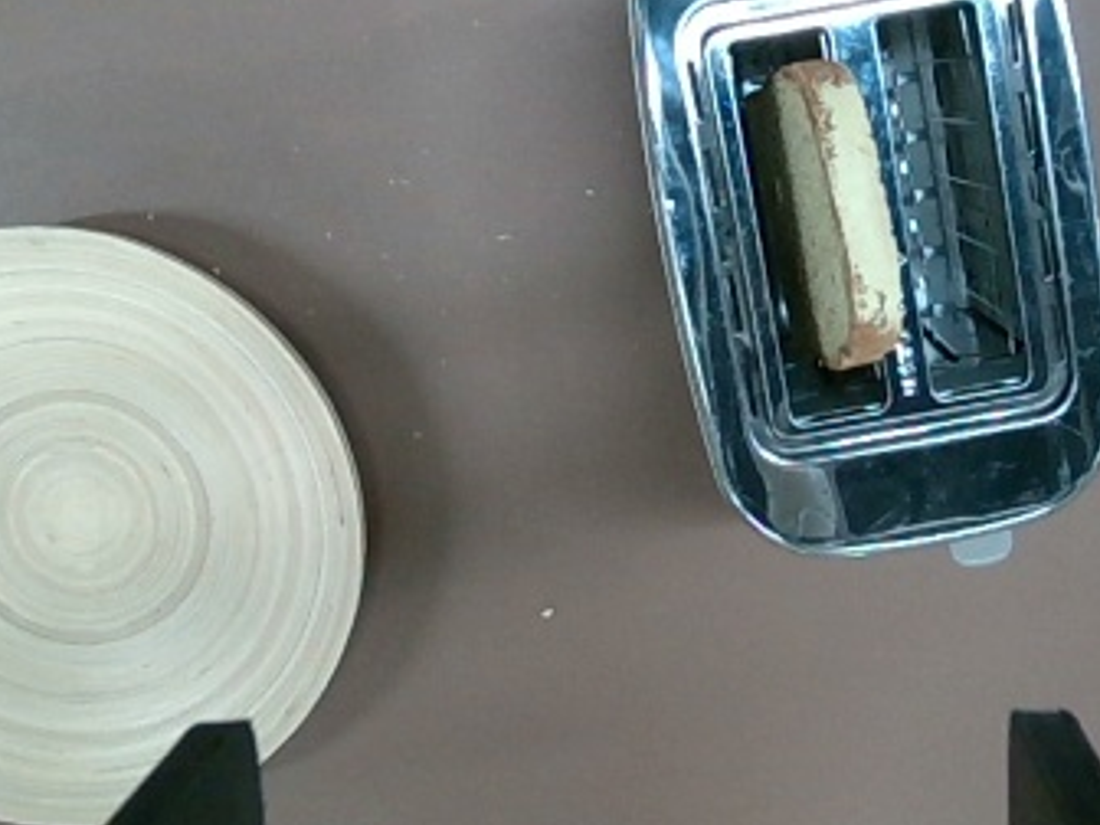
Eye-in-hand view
The slice at (839, 207) appears at a camera distance of 41.2cm.
